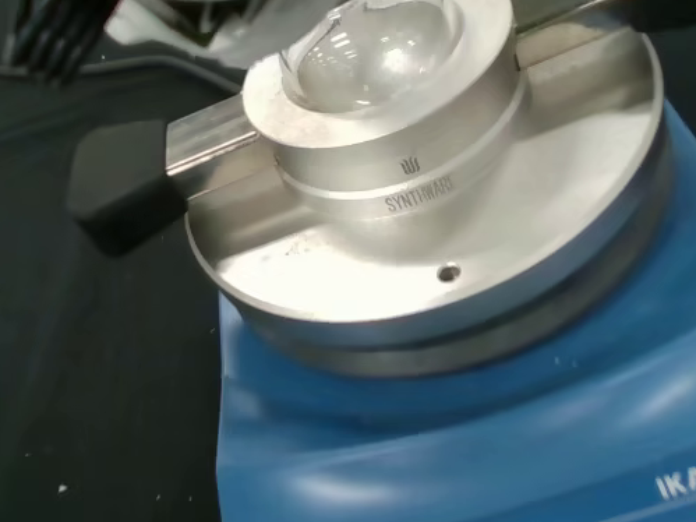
| the surface at <186, 271> or the surface at <233, 475> farther away | The surface at <186, 271> |
| the surface at <285, 237> z distance from camera | 240 mm |
| nearest to cam (the blue heater at <497, 452>|the surface at <36, 155>) | The blue heater at <497, 452> |
| estimated depth of the surface at <310, 189> | 227 mm |
| the surface at <338, 168> vs the surface at <10, 168> nearer | The surface at <338, 168> |
